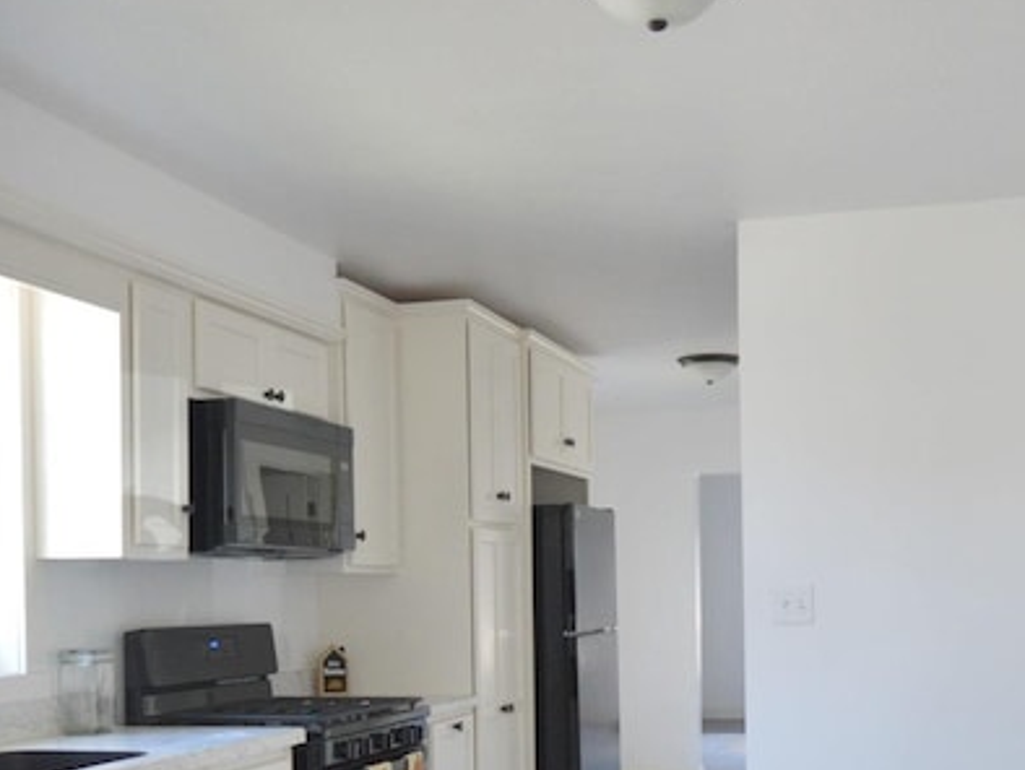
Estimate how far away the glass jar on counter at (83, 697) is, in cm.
356.6
